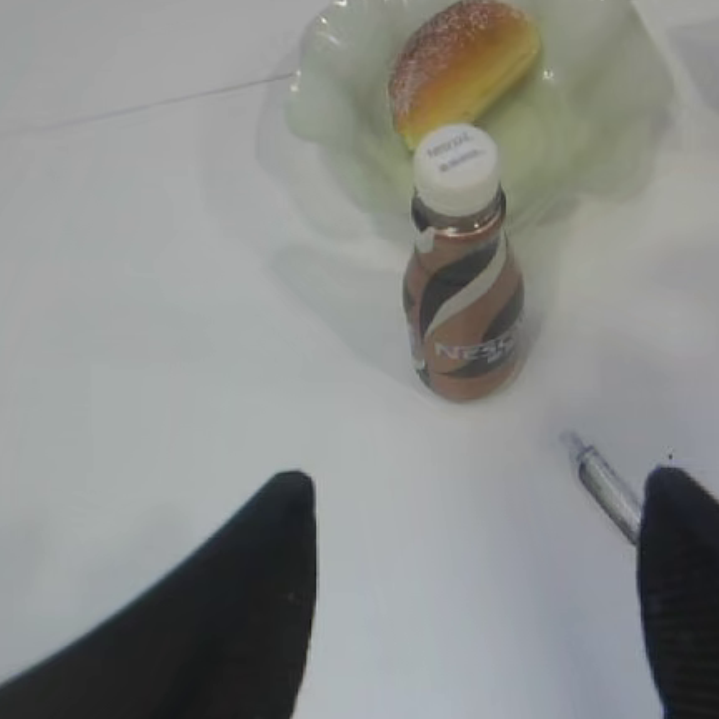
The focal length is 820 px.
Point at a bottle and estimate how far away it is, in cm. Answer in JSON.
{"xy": [463, 288], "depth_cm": 34.2}
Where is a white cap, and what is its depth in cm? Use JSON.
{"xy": [455, 157], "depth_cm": 29.8}
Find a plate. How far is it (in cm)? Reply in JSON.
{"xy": [573, 130], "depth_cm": 51.7}
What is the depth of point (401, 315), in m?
0.458
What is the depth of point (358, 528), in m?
0.399
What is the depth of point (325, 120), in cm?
47.8
